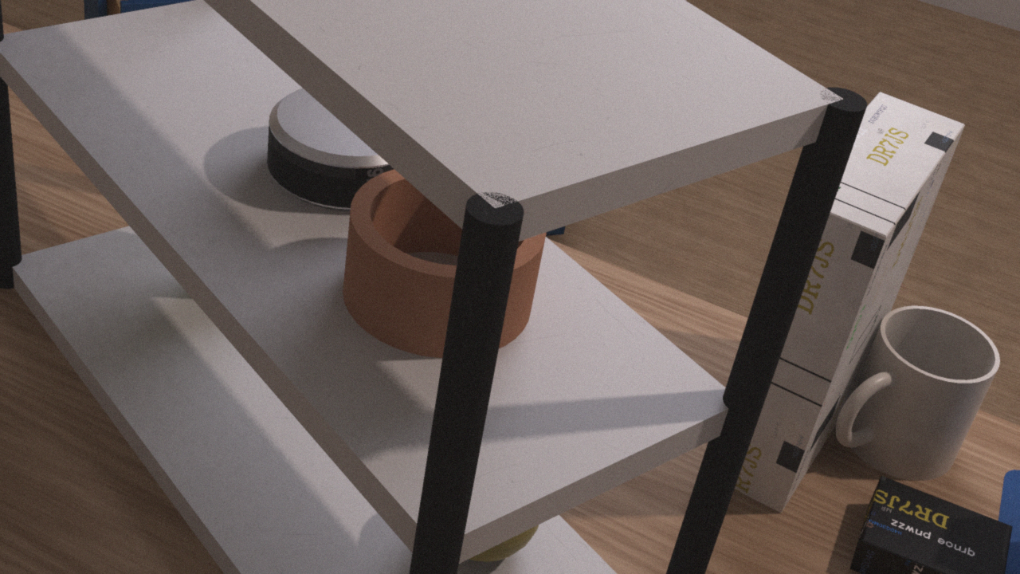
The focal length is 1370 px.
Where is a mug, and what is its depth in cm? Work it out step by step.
Location: (914, 402)
Edge pixels: (881, 470), (954, 314)
Size in the image = sqrt((954 - 881)^2 + (470 - 314)^2) = 172 px
True size ≈ 11.6 cm
Distance = focal length * true size / size in the image = 1370 * 11.6 / 172 = 92.4 cm
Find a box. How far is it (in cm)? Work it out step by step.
Location: (927, 536)
Edge pixels: (864, 522), (1006, 565)
Size in the image = sqrt((1006 - 864)^2 + (565 - 522)^2) = 148 px
True size ≈ 8.6 cm
Distance = focal length * true size / size in the image = 1370 * 8.6 / 148 = 79.6 cm
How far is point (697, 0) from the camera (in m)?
3.71
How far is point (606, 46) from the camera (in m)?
0.56
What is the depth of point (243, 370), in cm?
87.1
